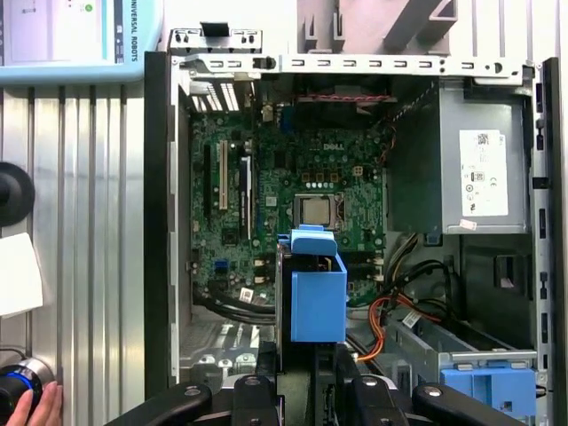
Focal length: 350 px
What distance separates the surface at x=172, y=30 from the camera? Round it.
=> 13 in.
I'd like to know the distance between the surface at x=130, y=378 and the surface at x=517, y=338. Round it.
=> 18 in.
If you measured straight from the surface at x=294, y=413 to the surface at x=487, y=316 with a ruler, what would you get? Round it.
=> 14 in.
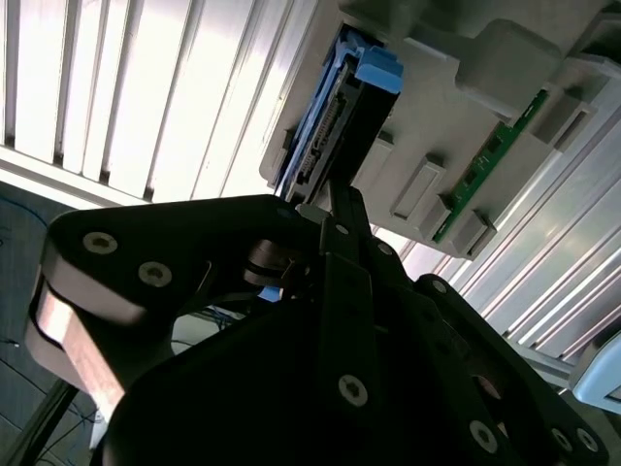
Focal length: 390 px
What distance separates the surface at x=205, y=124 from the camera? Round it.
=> 12 in.
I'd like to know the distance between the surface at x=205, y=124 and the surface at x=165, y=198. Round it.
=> 3 in.
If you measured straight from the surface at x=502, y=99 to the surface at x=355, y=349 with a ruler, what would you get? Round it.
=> 5 in.
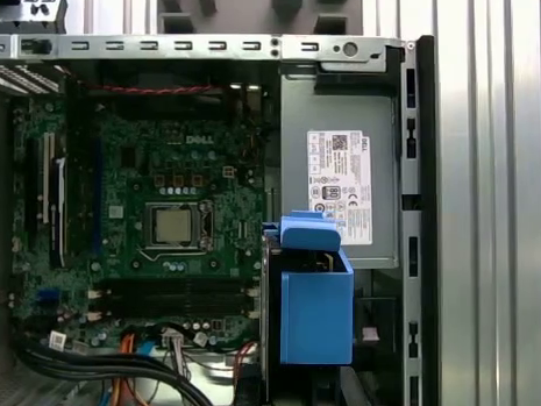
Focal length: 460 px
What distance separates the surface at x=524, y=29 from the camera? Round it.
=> 19 in.
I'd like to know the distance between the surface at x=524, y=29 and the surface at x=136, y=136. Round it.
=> 16 in.
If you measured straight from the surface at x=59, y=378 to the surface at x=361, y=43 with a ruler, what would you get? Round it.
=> 13 in.
